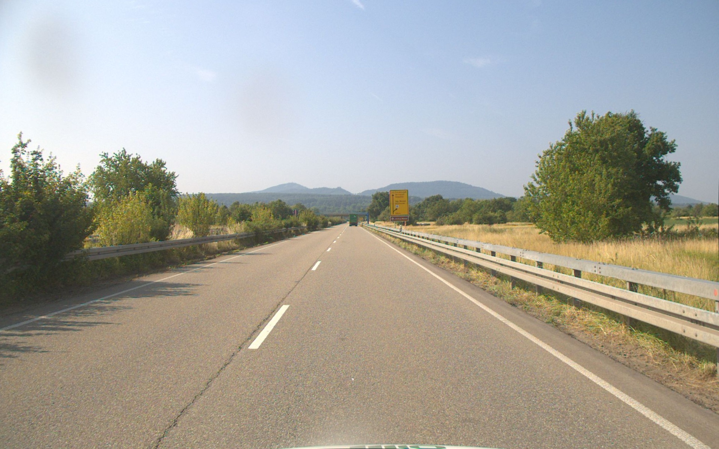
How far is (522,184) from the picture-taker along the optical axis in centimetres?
4025

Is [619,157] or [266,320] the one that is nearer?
[266,320]

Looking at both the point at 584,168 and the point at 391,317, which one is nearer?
the point at 391,317

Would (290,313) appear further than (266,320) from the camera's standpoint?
Yes

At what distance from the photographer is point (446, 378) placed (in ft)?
19.3

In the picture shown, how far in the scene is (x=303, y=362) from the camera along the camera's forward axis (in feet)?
21.9

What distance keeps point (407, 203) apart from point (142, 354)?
71883 millimetres

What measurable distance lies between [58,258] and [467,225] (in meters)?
63.8

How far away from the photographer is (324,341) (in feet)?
25.6

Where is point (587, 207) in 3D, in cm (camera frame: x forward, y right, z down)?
(3723, 1369, -80)

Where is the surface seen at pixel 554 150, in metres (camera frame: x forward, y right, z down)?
(45.28, 14.12, -5.00)

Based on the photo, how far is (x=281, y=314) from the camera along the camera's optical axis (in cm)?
993

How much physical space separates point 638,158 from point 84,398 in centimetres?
5415

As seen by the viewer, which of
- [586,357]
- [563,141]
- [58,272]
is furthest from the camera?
[563,141]

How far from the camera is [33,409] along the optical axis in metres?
4.93

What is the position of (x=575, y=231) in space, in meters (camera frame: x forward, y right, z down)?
(36.46, 12.64, 0.59)

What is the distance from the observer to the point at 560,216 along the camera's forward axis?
41.5 m

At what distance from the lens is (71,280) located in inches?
565

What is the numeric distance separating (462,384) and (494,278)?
10.4m

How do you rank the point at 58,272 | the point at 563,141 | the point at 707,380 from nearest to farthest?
1. the point at 707,380
2. the point at 58,272
3. the point at 563,141

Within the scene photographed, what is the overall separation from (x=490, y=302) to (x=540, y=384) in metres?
5.80

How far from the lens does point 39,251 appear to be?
40.8ft

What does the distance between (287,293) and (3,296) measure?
17.6 feet
